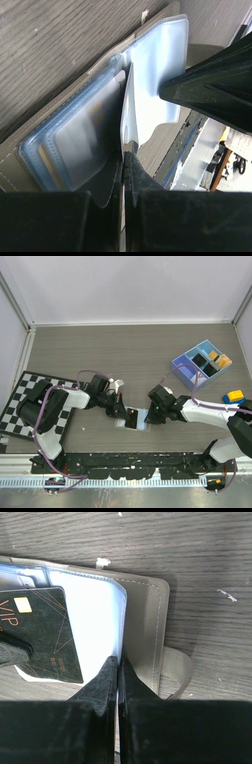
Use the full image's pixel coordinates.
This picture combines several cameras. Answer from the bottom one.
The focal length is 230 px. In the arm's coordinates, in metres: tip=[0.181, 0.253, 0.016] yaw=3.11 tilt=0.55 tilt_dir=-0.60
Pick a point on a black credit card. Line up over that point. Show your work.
Black credit card: at (35, 630)
Going straight down, the gripper lands at: (122, 659)
Gap right in the picture ≈ -0.059 m
Gap up in the picture ≈ 0.014 m
Picture right, in the arm's axes = (cos(yaw), sin(yaw)) = (cos(3.11), sin(3.11)) = (-1.000, 0.032)
Picture up, in the arm's axes = (-sin(yaw), cos(yaw)) = (-0.032, -1.000)
Move = gap right × picture right + gap up × picture up = -0.059 × (-1.000, 0.032) + 0.014 × (-0.032, -1.000) = (0.059, -0.016) m
Goal = tip + move = (0.181, 0.253) + (0.059, -0.016) = (0.240, 0.237) m
Distance to move = √(0.059² + (-0.016)²) = 0.061 m
Lined up before moving (within 0.02 m)? 0.061 ≥ 0.02, so no
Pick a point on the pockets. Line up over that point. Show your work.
Pockets: at (25, 577)
Going straight down, the gripper lands at: (122, 659)
Gap right in the picture ≈ -0.065 m
Gap up in the picture ≈ 0.049 m
Picture right, in the arm's axes = (cos(yaw), sin(yaw)) = (cos(3.11), sin(3.11)) = (-1.000, 0.032)
Picture up, in the arm's axes = (-sin(yaw), cos(yaw)) = (-0.032, -1.000)
Move = gap right × picture right + gap up × picture up = -0.065 × (-1.000, 0.032) + 0.049 × (-0.032, -1.000) = (0.063, -0.051) m
Goal = tip + move = (0.181, 0.253) + (0.063, -0.051) = (0.244, 0.202) m
Distance to move = √(0.063² + (-0.051)²) = 0.081 m
Lined up before moving (within 0.02 m)? 0.081 ≥ 0.02, so no
